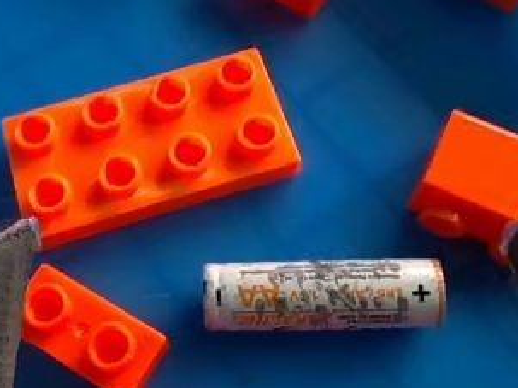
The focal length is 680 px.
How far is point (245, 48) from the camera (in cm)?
17.2
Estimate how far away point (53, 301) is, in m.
0.139
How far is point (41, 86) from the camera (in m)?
0.171
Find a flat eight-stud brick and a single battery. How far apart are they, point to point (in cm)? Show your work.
Flat eight-stud brick: pixel (153, 144), depth ≈ 15.5 cm
Single battery: pixel (323, 294), depth ≈ 13.1 cm
Offset in the image plane ≈ 4.6 cm
Depth offset = 15.5 − 13.1 = 2.4 cm
Total distance = √(offset in the image plane² + depth offset²) = √(4.6² + 2.4²) = 5.2 cm
